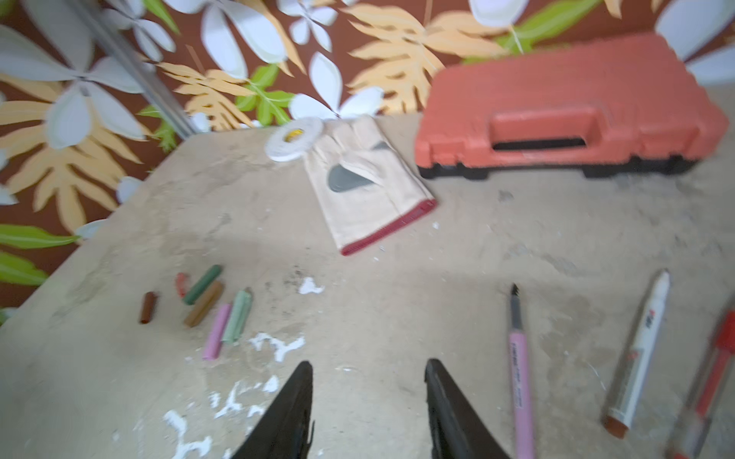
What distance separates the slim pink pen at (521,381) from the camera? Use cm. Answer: Around 19.7 cm
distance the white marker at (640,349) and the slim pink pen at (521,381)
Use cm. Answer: Around 8.2 cm
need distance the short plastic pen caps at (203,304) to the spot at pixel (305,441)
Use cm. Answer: Around 30.1 cm
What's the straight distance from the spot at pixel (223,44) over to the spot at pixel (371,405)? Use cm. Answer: Around 63.1 cm
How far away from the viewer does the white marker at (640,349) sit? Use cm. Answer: Around 18.3 cm
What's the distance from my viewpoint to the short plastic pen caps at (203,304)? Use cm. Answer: Around 32.3 cm
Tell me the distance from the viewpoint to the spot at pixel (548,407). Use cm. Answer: Around 18.6 cm
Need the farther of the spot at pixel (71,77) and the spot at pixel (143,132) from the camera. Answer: The spot at pixel (143,132)
